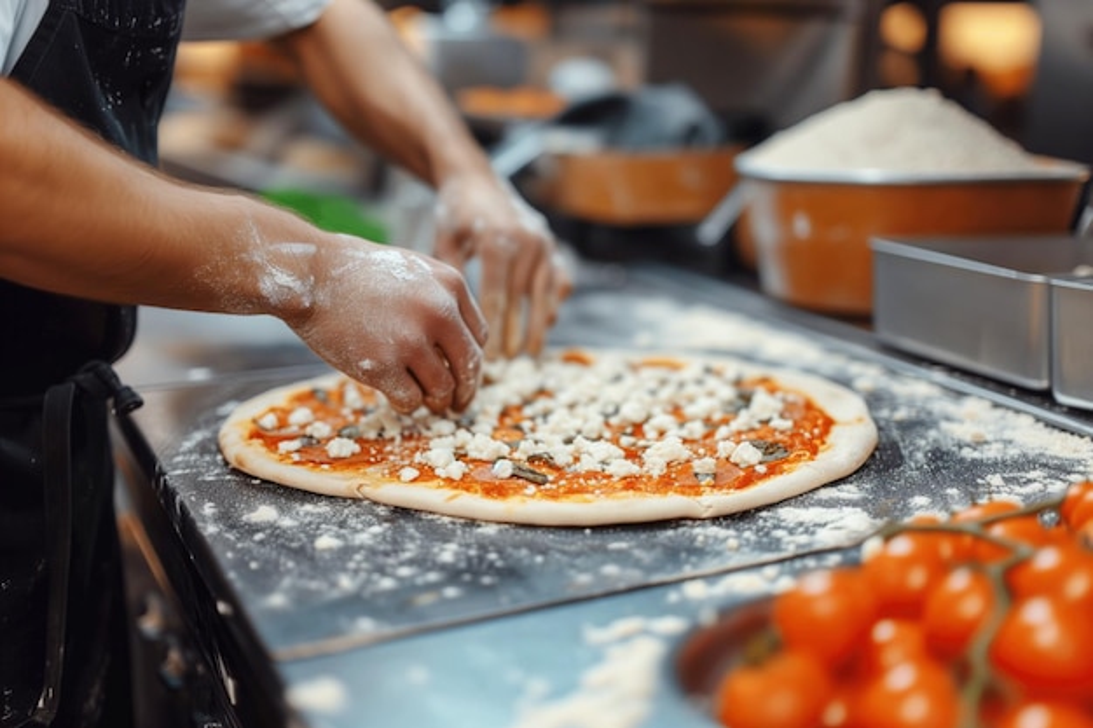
Please check if the cherry tomato at pixel x=826, y=613's width goes beyond 0.81 inches. True or false? true
So how long's the white flour pile? Answer in inches. 7.1 inches
The length of the uncooked pizza is what? Answer in inches. 13.1 inches
What distance separates the cherry tomato at pixel x=826, y=613 from the white flour pile at pixel x=891, y=140? Answer in inches. 22.5 inches
